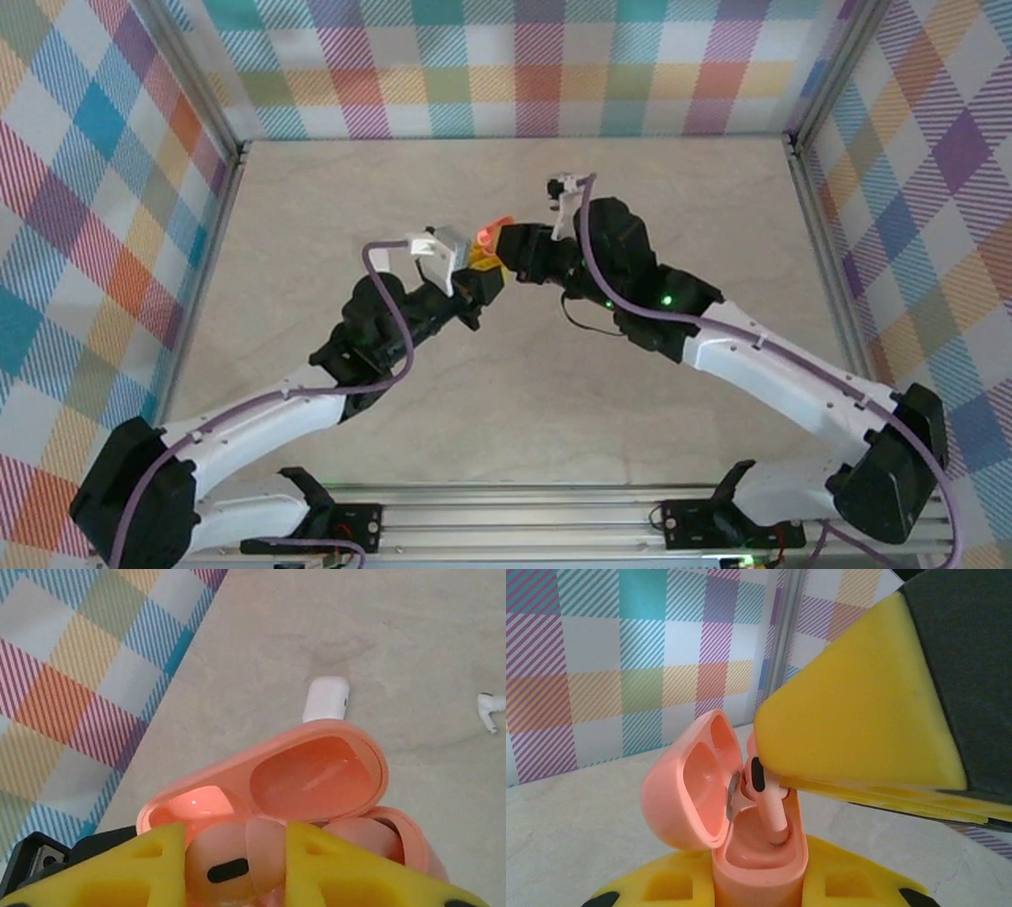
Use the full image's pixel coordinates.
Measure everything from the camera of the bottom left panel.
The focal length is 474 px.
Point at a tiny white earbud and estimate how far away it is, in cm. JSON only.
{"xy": [493, 709], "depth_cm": 37.4}
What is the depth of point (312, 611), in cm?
58.9
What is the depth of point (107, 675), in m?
0.72
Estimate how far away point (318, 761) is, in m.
0.10
